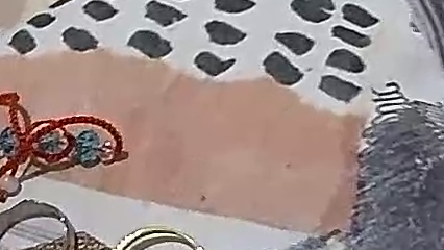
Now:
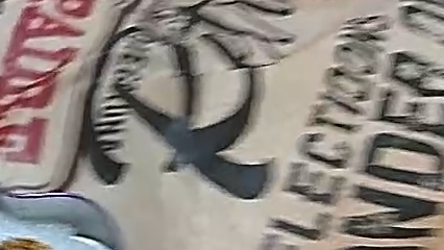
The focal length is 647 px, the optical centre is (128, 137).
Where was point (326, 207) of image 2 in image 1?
out of view
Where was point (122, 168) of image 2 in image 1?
out of view
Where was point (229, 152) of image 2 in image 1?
out of view
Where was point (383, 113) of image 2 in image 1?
out of view
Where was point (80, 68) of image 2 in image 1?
out of view
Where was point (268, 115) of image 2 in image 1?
out of view
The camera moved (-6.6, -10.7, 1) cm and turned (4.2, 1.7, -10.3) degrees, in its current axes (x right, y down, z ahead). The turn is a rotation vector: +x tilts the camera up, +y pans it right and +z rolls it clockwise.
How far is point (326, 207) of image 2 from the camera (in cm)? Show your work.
Match in image 1: out of view, so can't triangulate
Depth ≈ 26.9 cm
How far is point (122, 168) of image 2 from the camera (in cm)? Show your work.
Match in image 1: out of view, so can't triangulate
Depth ≈ 29.1 cm
